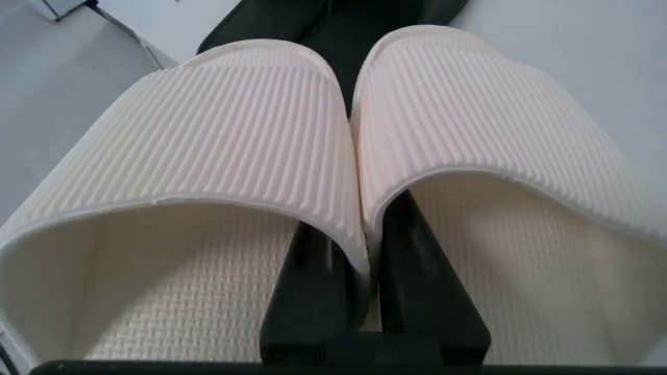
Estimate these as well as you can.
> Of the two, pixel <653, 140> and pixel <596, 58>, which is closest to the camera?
Pixel <653, 140>.
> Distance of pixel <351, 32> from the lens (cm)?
Approx. 28.9 centimeters.
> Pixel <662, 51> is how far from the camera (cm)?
Approx. 30.4 centimeters.
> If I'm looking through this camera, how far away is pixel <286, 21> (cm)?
Approx. 30.9 centimeters.
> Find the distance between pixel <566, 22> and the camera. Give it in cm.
Approx. 32.6 centimeters.
